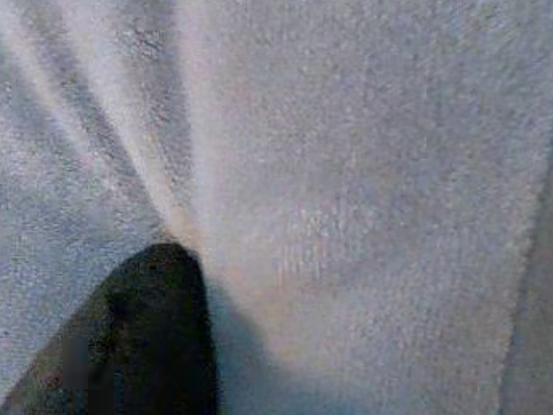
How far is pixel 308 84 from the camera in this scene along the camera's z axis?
66 millimetres

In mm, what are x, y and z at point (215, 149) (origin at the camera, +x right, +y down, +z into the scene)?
(-7, -7, 77)

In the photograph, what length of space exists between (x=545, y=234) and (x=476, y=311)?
10mm

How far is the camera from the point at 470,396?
6.3cm

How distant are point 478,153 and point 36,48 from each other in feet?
0.201

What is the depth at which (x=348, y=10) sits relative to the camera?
63mm

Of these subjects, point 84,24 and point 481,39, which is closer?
point 481,39

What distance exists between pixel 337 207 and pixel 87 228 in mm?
44

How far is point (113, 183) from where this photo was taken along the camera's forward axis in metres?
0.093

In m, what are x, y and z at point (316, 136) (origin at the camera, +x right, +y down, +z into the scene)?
(0.004, -0.007, 0.067)

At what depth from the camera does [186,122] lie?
0.080m

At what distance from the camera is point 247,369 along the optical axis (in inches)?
3.07

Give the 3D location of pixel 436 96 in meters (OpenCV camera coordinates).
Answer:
(0.015, -0.011, 0.060)

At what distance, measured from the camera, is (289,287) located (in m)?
0.073

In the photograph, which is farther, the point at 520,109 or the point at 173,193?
the point at 173,193

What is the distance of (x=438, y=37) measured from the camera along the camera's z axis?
60 mm

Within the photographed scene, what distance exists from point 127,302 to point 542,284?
1.79 inches

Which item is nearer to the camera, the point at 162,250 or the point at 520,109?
the point at 520,109

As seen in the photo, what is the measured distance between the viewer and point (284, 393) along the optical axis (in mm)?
74

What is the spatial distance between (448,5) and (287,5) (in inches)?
0.64
